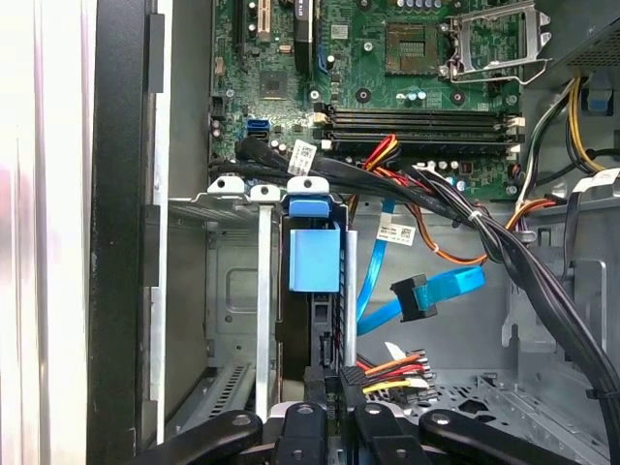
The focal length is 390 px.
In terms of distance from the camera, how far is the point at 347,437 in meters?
0.118

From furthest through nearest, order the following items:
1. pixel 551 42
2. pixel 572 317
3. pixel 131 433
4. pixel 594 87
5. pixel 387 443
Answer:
pixel 594 87 > pixel 551 42 > pixel 572 317 > pixel 131 433 > pixel 387 443

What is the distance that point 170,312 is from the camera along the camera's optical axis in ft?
0.727

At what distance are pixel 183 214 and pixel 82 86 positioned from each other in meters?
0.178

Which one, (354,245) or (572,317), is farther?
(572,317)

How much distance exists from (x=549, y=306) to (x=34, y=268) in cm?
37.3

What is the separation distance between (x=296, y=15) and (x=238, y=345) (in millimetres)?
243

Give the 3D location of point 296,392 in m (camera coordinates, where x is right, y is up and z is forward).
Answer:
(-0.005, -0.067, 0.165)

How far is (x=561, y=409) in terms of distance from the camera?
257 mm

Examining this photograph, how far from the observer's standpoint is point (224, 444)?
9.5 centimetres

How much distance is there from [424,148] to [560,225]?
10.3 centimetres

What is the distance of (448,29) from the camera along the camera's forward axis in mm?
303

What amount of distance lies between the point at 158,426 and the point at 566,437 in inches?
8.91

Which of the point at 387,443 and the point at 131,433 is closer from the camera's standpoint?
the point at 387,443

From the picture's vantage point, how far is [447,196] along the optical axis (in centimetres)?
24.6

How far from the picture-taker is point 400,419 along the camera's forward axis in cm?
11.4

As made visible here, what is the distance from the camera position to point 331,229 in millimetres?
174

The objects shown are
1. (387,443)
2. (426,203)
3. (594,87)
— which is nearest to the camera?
(387,443)

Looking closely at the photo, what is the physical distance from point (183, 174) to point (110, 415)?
13.7cm

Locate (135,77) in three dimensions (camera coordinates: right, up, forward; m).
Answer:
(-0.066, 0.060, 0.145)

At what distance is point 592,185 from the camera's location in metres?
0.225

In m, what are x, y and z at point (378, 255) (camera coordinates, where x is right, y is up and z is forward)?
(0.048, -0.013, 0.262)

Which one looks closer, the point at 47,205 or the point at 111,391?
the point at 111,391
